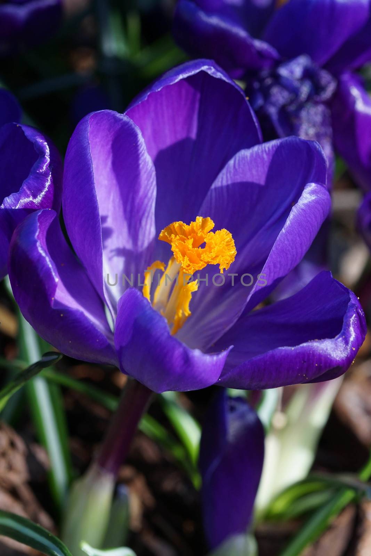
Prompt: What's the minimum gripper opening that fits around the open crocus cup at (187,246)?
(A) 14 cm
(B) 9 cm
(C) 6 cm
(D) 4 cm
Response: C

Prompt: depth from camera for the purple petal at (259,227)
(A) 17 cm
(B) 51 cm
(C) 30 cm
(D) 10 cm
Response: A

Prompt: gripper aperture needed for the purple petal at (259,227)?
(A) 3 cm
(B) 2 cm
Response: B

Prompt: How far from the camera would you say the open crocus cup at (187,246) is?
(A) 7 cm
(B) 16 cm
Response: B

